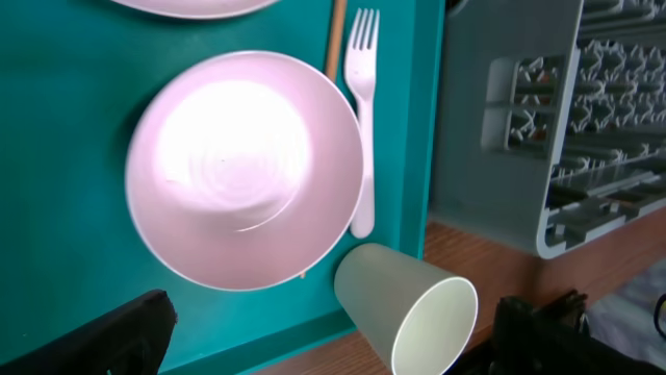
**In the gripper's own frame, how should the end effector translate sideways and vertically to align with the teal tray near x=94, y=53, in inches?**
4.4 in to the left / 2.4 in up.

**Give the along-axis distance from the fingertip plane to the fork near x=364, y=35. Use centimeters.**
17.1 cm.

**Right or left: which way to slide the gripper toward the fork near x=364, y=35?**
Right.

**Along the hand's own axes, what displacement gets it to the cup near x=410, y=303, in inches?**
1.8 in to the right / 2.9 in down / 3.0 in forward.

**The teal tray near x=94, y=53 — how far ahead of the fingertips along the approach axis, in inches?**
3.9 in.

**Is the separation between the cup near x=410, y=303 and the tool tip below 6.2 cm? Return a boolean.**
False

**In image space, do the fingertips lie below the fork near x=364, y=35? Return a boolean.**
True.

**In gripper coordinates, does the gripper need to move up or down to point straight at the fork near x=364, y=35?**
Up.

